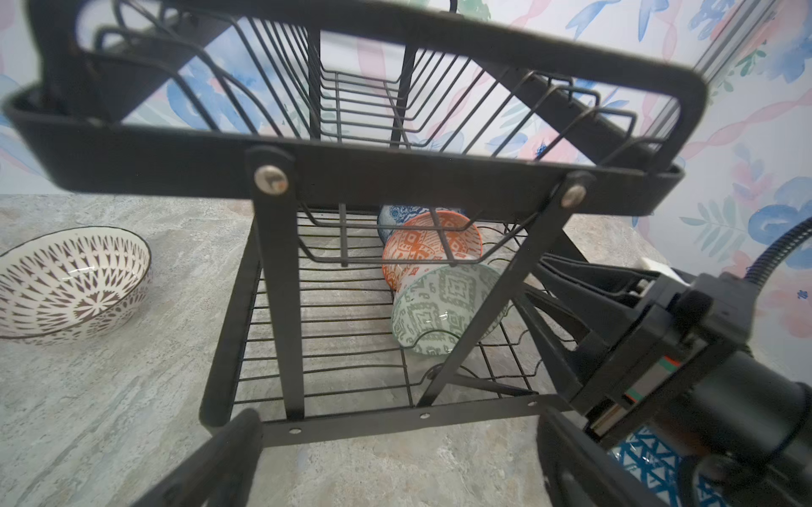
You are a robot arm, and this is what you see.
depth reading for the grey-green patterned bowl near <438, 301>:
33 cm
the grey-green patterned bowl near <438, 301> lateral offset from jaws:
5 cm right
